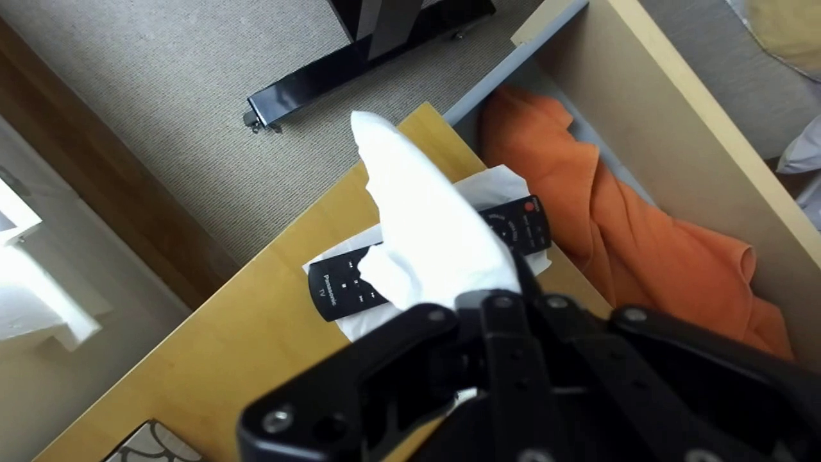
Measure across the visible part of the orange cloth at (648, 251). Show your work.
Real size ≈ 54.9 cm
Edge pixels: (480, 124), (791, 359)
Size in the image = √((791 - 480)² + (359 - 124)²) = 390 px
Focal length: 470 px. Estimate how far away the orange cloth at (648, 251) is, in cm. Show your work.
Distance = focal length · real size / size in the image = 470 · 54.9 / 390 = 66.2 cm
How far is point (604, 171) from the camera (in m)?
0.668
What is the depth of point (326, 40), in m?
1.169
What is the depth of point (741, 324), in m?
0.629
